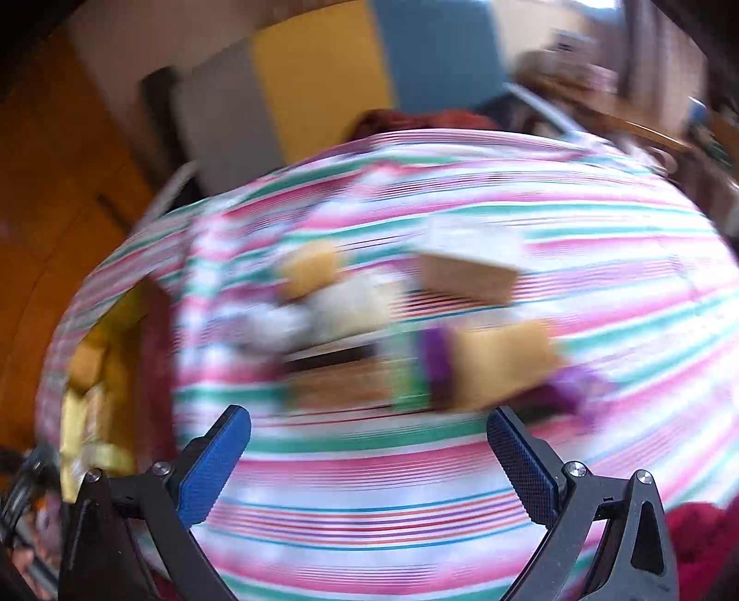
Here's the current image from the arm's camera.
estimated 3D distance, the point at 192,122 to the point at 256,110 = 10.3 inches
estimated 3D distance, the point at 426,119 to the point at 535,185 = 11.9 inches
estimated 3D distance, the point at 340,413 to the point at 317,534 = 3.8 inches
